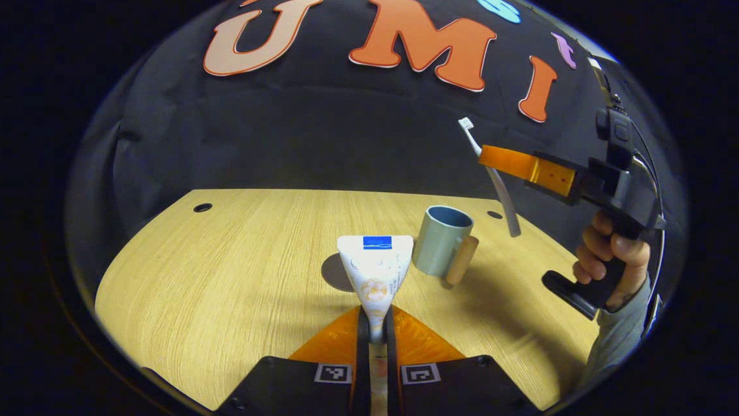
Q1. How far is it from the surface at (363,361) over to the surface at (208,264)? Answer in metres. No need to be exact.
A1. 0.33 metres

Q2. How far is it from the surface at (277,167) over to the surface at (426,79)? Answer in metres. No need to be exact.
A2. 0.48 metres

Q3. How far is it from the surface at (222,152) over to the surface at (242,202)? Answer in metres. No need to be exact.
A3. 0.19 metres

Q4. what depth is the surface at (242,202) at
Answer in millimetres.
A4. 476 millimetres

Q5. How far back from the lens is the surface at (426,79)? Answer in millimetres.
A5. 416 millimetres

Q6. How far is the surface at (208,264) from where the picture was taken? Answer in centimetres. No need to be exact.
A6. 26 centimetres

